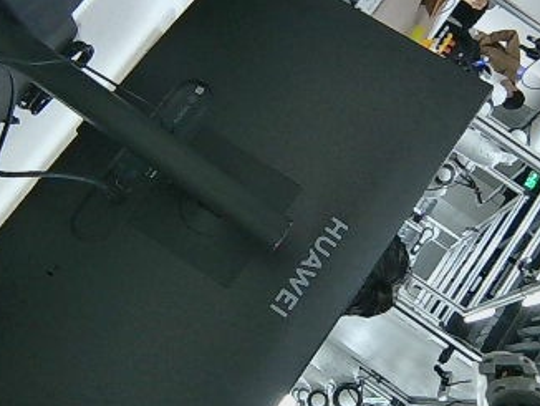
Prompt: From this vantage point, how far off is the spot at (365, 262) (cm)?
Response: It's roughly 71.6cm from the lens.

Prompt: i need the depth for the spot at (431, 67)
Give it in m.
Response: That's 0.779m.

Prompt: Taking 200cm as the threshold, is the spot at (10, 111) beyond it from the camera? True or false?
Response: false

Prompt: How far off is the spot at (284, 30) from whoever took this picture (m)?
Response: About 0.808m from the camera.

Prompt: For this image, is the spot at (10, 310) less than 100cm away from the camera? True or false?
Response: true

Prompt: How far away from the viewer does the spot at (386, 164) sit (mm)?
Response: 746mm from the camera.

